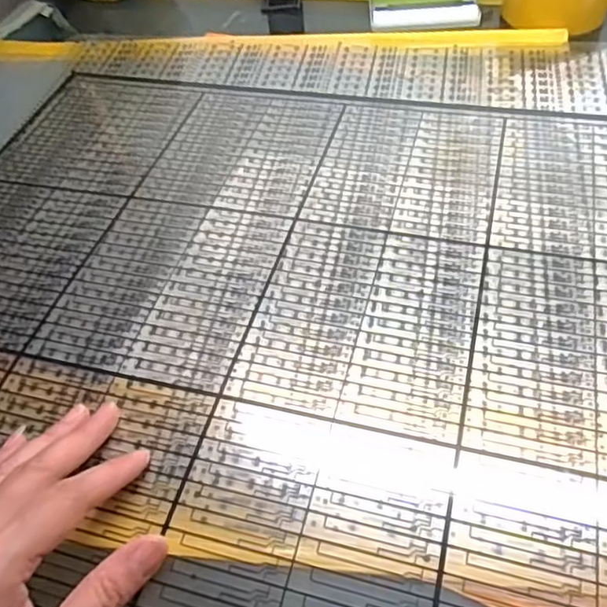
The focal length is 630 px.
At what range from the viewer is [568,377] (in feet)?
1.033

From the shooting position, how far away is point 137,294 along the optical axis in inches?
14.89

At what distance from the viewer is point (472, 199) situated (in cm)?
40.6

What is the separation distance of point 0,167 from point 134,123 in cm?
10.8

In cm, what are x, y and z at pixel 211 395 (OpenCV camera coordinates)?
(-4.8, 4.7, 32.9)

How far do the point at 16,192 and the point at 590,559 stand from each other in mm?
429

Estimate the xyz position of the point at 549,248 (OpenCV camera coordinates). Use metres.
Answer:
(0.148, -0.034, 0.373)

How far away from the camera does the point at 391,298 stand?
0.359 meters

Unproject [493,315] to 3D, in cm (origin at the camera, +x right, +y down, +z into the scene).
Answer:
(10.5, 0.6, 34.4)

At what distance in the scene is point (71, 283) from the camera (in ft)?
1.280

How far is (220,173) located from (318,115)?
96 mm

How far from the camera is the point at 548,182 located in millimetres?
410

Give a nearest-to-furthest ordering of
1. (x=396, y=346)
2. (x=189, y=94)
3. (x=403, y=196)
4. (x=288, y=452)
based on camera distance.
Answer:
(x=288, y=452) → (x=396, y=346) → (x=403, y=196) → (x=189, y=94)

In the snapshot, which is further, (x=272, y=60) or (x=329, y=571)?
(x=272, y=60)

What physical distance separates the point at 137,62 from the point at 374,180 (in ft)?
0.918

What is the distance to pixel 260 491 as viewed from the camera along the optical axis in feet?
0.967

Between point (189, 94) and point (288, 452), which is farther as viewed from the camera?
point (189, 94)

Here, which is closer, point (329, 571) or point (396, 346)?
point (329, 571)

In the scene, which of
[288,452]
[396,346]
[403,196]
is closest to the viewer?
[288,452]

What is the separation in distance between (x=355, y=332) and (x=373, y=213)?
9.9cm

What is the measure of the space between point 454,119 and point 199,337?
0.849 feet

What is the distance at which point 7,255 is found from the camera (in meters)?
0.416

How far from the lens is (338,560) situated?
27.1 centimetres
